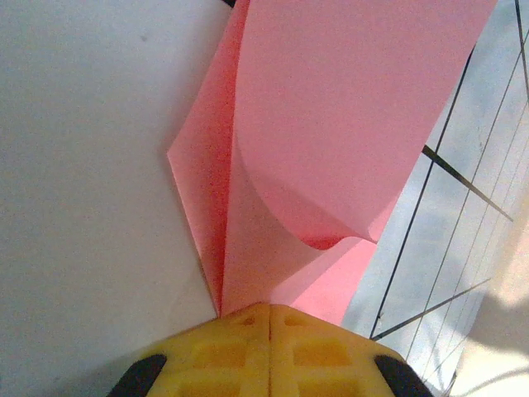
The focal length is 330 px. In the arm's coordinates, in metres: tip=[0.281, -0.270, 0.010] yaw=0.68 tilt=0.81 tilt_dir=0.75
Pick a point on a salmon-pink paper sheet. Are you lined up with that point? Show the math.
Salmon-pink paper sheet: pixel (294, 150)
Going straight down, the gripper lands at: (267, 319)
Error right in the picture ≈ 0.009 m
Error up in the picture ≈ 0.048 m
Picture right, in the arm's axes = (cos(yaw), sin(yaw)) = (cos(0.68), sin(0.68)) = (0.778, 0.629)
Picture up, in the arm's axes = (-sin(yaw), cos(yaw)) = (-0.629, 0.778)
Move = error right * picture right + error up * picture up = 0.009 * (0.778, 0.629) + 0.048 * (-0.629, 0.778) = (-0.023, 0.043) m
Goal = tip + move = (0.281, -0.270) + (-0.023, 0.043) = (0.258, -0.227) m
Distance to move = sqrt((-0.023)^2 + 0.043^2) = 0.049 m
Lined up (within 0.02 m)? 0.049 >= 0.02, so no
